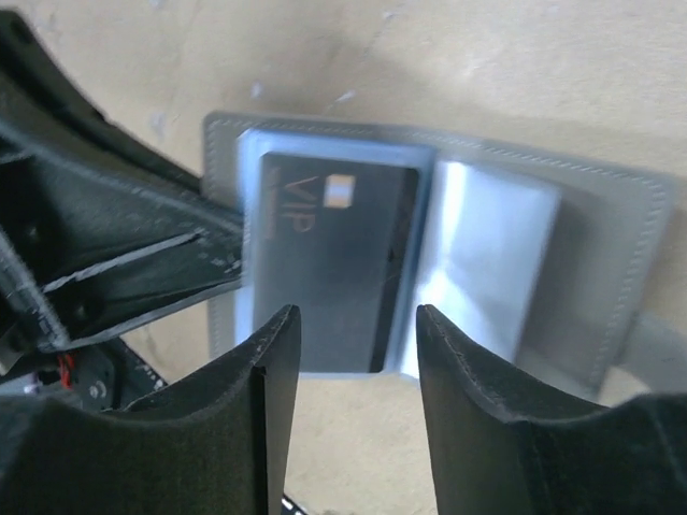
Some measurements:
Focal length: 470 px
is the camera less than 0.2 m away from point column 451, row 341
Reply YES or NO.
YES

I'd like the distance from the camera to point column 20, row 386. In m, please.
0.402

Judging from the image, how far is point column 451, row 341 from point column 601, row 153, in m?
0.095

Please estimate how far point column 270, row 189 lies from point column 20, row 386. In m, please.
0.377

which of point column 102, row 156 and point column 227, row 99 does the camera see from farther away
point column 227, row 99

How far does the camera sit from point column 590, row 283, in m?
0.165

Can you tell how far point column 270, row 189 is from the camera, in m?
0.153

